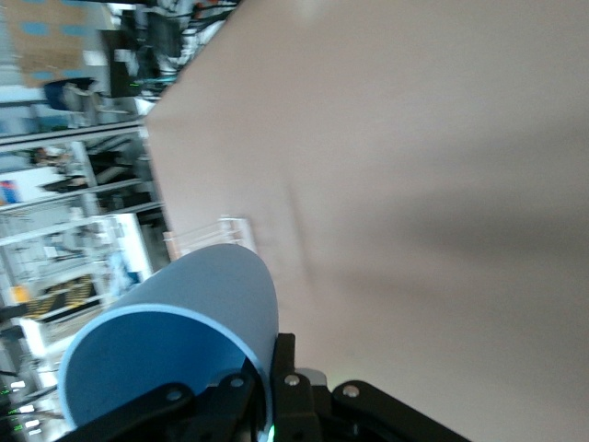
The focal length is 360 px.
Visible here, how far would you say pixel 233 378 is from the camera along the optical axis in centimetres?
11.8

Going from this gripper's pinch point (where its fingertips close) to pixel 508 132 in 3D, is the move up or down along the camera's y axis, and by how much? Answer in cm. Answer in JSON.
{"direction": "up", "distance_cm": 14.7}

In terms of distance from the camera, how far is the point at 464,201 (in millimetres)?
402

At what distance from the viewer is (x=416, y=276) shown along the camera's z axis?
19.40 inches

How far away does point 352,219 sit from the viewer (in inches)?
22.36

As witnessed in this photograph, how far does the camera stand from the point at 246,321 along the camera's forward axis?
0.134m

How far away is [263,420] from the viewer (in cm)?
13.1

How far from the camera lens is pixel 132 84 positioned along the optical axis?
1256 millimetres

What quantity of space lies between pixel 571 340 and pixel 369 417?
1.196 feet

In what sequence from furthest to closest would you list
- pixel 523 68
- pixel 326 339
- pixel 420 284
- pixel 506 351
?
1. pixel 326 339
2. pixel 420 284
3. pixel 506 351
4. pixel 523 68

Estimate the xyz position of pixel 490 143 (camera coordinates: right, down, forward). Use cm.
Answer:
(19.7, -8.1, 36.0)

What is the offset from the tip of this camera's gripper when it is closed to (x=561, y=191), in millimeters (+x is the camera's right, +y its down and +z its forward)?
(252, -87, 157)

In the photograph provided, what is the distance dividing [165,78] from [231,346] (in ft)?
3.336

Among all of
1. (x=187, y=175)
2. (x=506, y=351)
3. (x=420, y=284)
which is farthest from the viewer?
(x=187, y=175)

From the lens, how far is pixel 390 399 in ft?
0.348

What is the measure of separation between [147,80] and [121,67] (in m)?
0.176

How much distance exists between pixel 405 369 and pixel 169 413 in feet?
1.775

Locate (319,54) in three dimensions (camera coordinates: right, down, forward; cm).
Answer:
(3.4, -24.6, 52.1)

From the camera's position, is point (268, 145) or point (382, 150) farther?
point (268, 145)

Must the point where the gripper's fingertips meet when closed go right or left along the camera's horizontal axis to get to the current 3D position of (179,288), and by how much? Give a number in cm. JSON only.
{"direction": "left", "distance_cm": 3.3}

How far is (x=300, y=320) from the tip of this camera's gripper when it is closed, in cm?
67.3

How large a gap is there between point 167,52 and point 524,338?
0.993 metres

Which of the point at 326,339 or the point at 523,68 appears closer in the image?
the point at 523,68

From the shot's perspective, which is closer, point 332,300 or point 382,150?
point 382,150

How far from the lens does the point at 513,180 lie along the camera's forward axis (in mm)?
353

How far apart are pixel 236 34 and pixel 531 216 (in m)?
0.604

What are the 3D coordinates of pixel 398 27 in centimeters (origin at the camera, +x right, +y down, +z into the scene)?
(11.7, -22.5, 40.7)
